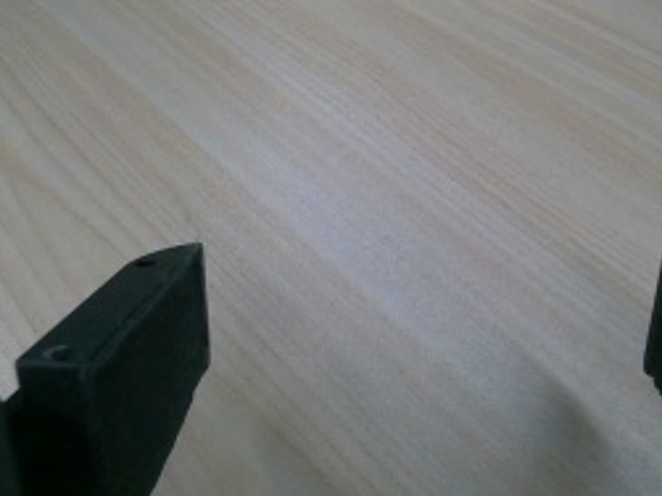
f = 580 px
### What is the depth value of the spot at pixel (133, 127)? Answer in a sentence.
Looking through the camera, the spot at pixel (133, 127) is about 0.157 metres away.

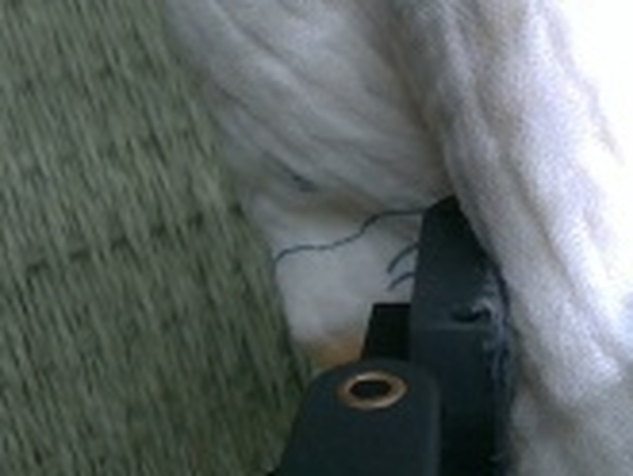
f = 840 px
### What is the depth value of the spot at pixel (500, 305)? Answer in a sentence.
Looking through the camera, the spot at pixel (500, 305) is about 0.080 metres away.

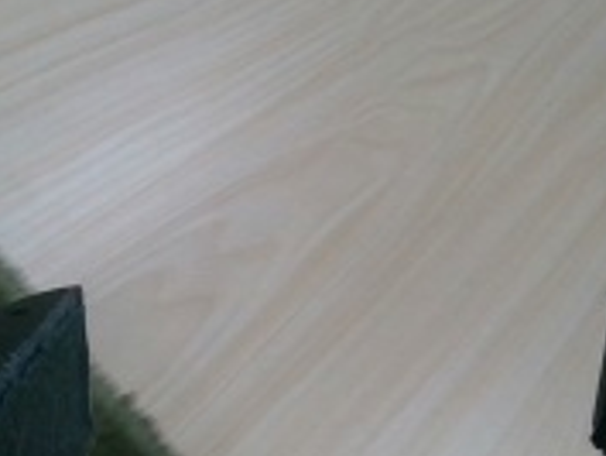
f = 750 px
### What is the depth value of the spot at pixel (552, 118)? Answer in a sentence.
Looking through the camera, the spot at pixel (552, 118) is about 0.456 metres away.

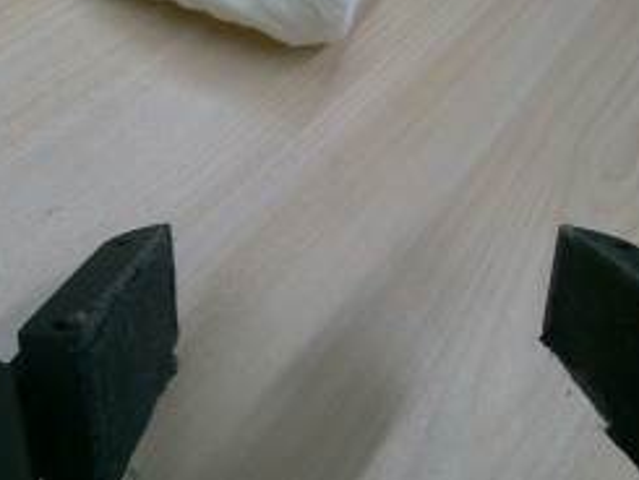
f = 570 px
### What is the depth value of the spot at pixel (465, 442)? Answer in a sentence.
Looking through the camera, the spot at pixel (465, 442) is about 0.127 metres away.

